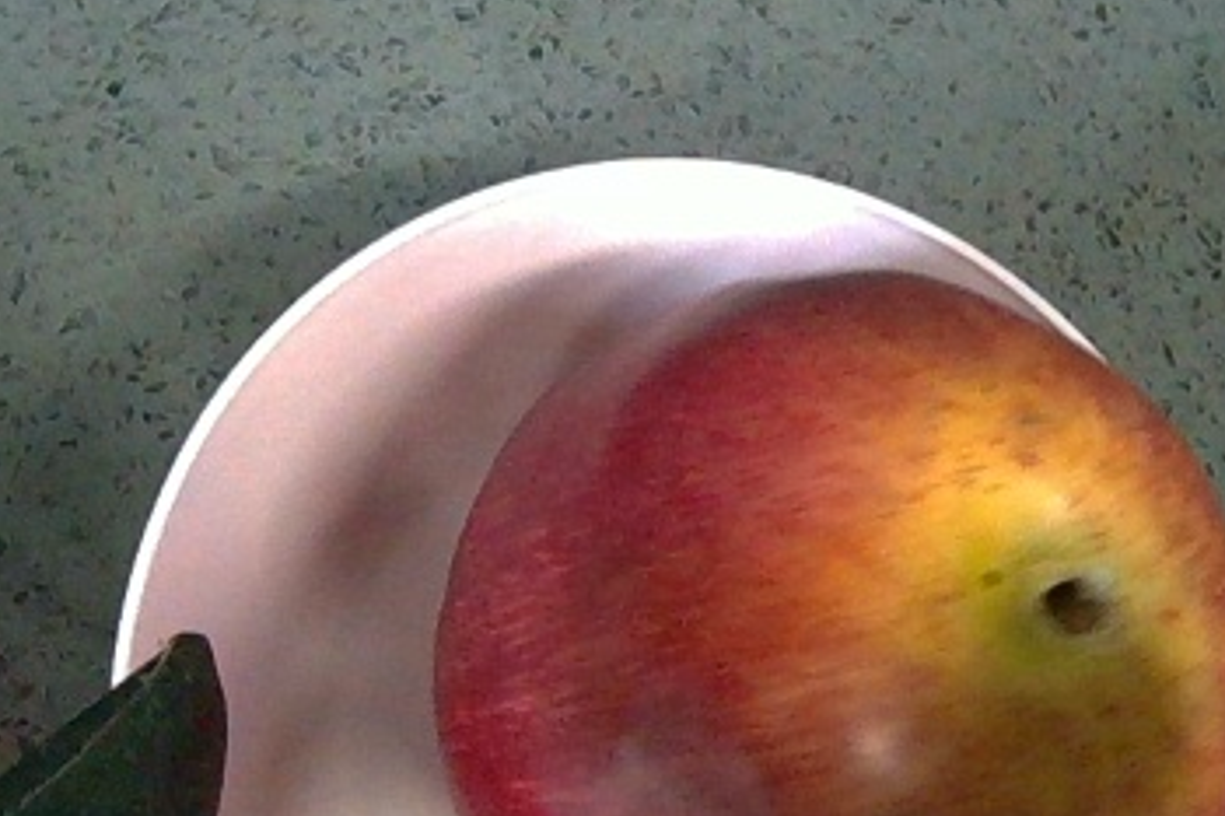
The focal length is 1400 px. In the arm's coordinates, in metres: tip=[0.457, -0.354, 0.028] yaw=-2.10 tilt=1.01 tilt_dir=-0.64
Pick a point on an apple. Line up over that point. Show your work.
Apple: pixel (852, 625)
Spot straight below the gripper: (742, 719)
Gap right in the picture ≈ 0.008 m
Gap up in the picture ≈ 0.007 m
Picture right, in the arm's axes = (cos(yaw), sin(yaw)) = (cos(-2.10), sin(-2.10)) = (-0.505, -0.863)
Picture up, in the arm's axes = (-sin(yaw), cos(yaw)) = (0.863, -0.505)
Move = gap right × picture right + gap up × picture up = 0.008 × (-0.505, -0.863) + 0.007 × (0.863, -0.505) = (0.002, -0.010) m
New position = tip + move = (0.457, -0.354) + (0.002, -0.010) = (0.459, -0.364) m
Length of the move = √(0.002² + (-0.010)²) = 0.010 m
Already lined up (within 0.02 m)? 0.010 < 0.02, so yes
